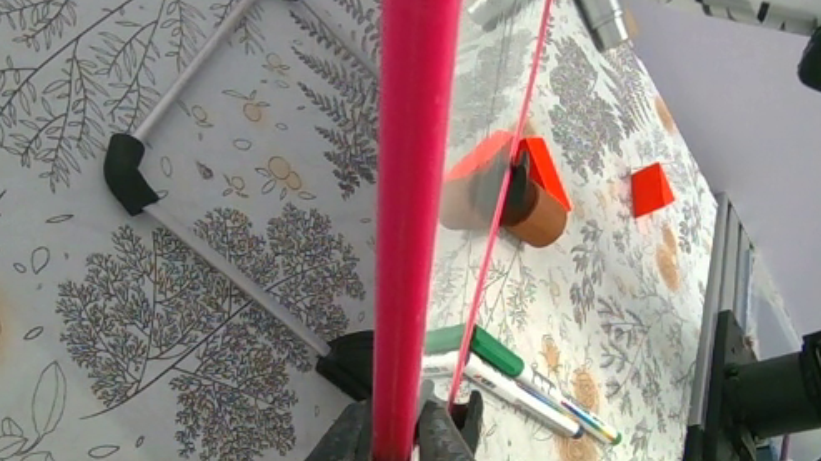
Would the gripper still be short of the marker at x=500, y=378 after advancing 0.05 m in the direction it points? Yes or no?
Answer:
Yes
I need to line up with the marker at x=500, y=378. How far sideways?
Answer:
To be in line with the marker at x=500, y=378, the fingertips should slide 0.048 m to the right.
